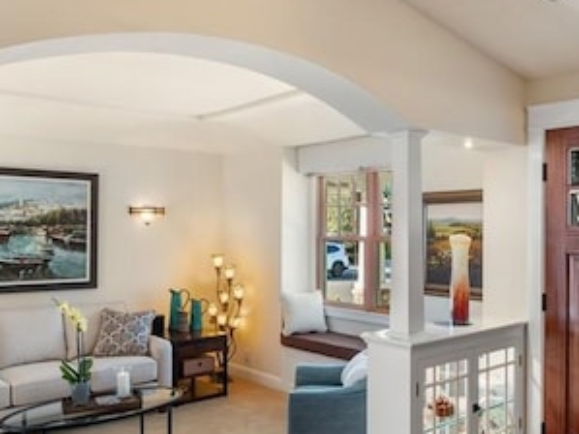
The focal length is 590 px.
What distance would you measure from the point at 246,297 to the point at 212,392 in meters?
1.07

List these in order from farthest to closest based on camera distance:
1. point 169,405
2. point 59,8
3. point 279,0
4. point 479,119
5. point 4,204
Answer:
point 4,204 > point 169,405 > point 479,119 > point 279,0 > point 59,8

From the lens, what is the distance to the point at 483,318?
3.65 m

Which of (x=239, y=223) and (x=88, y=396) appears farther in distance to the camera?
(x=239, y=223)

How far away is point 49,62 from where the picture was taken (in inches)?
151

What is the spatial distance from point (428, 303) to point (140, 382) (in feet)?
8.23

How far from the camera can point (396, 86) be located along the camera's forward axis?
284cm

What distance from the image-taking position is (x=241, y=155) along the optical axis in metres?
6.40

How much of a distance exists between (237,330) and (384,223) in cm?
203

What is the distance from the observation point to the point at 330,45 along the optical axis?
2593mm

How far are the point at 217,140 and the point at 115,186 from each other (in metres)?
1.11

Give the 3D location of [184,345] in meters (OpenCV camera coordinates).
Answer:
(-0.95, 1.20, 5.39)

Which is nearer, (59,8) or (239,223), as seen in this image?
(59,8)

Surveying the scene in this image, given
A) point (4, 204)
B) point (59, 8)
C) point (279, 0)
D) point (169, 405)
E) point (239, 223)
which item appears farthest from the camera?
point (239, 223)

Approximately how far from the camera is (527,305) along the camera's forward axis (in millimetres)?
3481

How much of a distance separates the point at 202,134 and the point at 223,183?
2.62 ft

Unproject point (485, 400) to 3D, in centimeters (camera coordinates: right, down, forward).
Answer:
(115, 107, 329)

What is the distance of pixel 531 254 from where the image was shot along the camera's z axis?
11.3 feet

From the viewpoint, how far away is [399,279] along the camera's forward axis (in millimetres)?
3003

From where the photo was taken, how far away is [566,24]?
2825 mm

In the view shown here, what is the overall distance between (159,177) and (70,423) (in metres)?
3.01

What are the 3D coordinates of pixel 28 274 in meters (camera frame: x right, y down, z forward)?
(-2.29, 0.52, 5.30)

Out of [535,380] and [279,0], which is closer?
[279,0]
